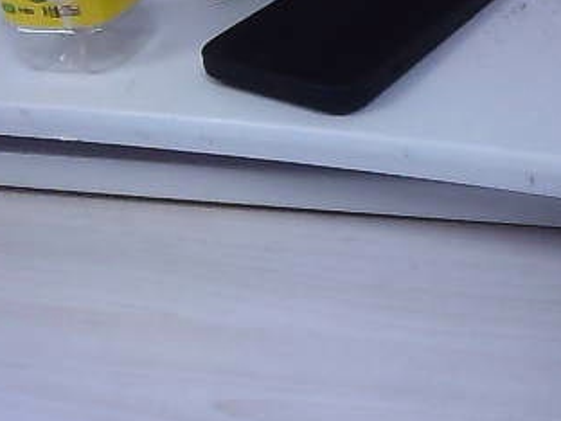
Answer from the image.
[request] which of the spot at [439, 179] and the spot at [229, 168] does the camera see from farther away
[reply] That's the spot at [229, 168].
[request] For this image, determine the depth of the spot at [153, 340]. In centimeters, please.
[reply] That's 31.5 centimeters.
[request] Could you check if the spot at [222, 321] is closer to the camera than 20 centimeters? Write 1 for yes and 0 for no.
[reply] 0
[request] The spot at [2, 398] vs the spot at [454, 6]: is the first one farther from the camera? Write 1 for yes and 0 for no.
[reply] 0
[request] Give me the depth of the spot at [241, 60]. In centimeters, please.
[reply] The depth is 34.4 centimeters.
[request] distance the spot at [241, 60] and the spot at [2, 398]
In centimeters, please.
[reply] My estimate is 16.3 centimeters.
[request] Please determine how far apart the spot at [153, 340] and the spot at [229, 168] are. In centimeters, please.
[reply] It comes to 8.3 centimeters.
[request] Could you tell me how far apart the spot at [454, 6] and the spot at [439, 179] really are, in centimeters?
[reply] Best guess: 9.7 centimeters.
